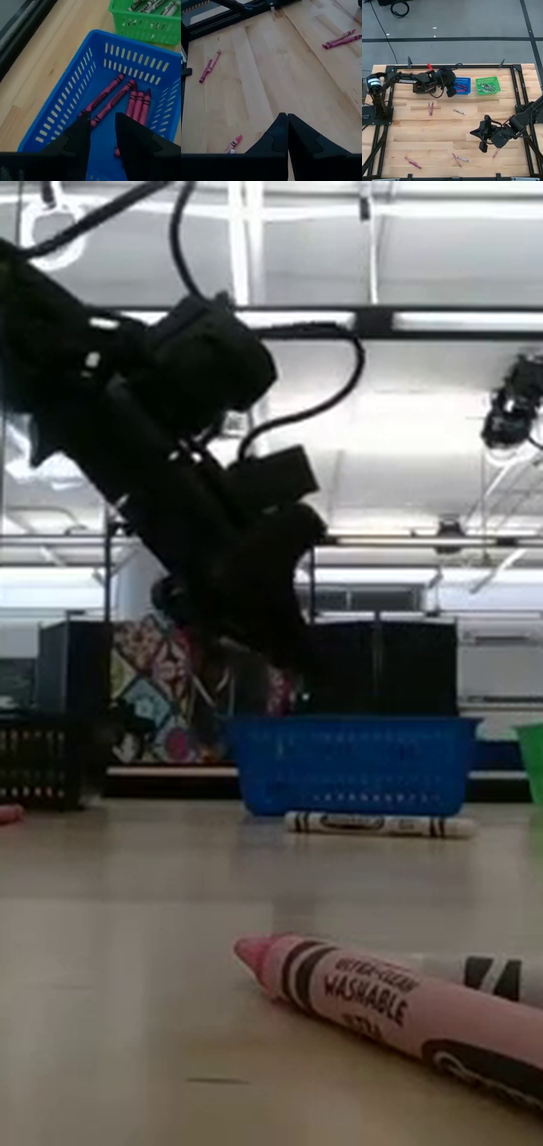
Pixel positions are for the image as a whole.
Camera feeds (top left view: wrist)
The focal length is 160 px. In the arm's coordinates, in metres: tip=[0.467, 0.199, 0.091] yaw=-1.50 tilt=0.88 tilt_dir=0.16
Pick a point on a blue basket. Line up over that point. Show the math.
Blue basket: at (179, 60)
Going straight down, the gripper lands at: (108, 146)
Error right in the image ≈ 0.075 m
Error up in the image ≈ 0.071 m
Image right, in the arm's axes = (cos(yaw), sin(yaw)) = (cos(-1.50), sin(-1.50)) = (0.071, -0.997)
Image up, in the arm's axes = (-sin(yaw), cos(yaw)) = (0.997, 0.071)
Move = error right × image right + error up × image up = 0.075 × (0.071, -0.997) + 0.071 × (0.997, 0.071) = (0.076, -0.070) m
New position = tip + move = (0.467, 0.199) + (0.076, -0.070) = (0.543, 0.129) m
Distance to move = √(0.076² + (-0.070)²) = 0.103 m
Already lined up (within 0.02 m)? 0.103 ≥ 0.02, so no
